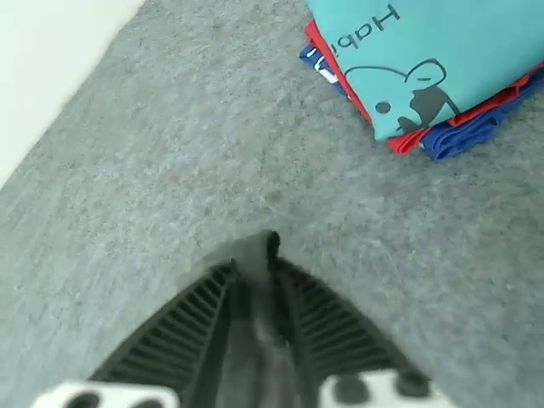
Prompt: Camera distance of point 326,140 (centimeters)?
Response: 27.1 cm.

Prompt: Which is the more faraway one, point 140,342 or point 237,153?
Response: Point 237,153.

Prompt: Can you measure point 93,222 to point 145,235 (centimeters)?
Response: 4.4 cm.

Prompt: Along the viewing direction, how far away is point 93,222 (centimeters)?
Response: 28.9 cm.

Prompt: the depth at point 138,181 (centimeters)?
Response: 28.9 cm.

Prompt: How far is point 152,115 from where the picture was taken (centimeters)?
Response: 29.8 cm.

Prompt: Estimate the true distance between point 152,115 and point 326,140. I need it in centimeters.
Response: 13.5 cm.

